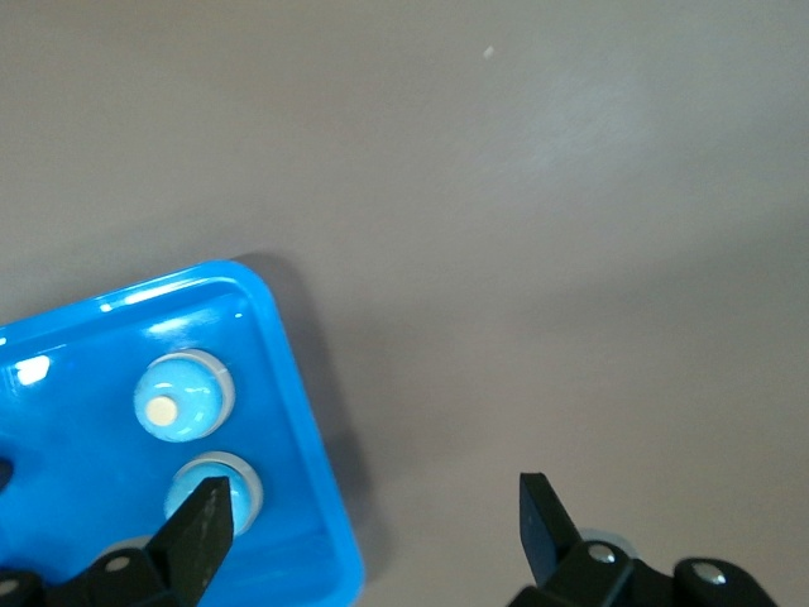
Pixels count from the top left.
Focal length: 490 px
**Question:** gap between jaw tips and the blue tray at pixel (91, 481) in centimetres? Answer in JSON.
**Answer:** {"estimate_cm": 31.6}

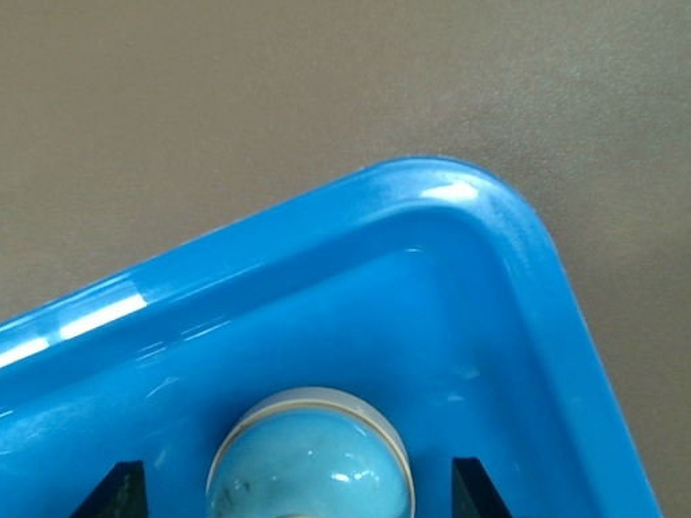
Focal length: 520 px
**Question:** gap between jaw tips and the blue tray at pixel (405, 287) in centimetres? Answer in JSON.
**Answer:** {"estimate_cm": 6.7}

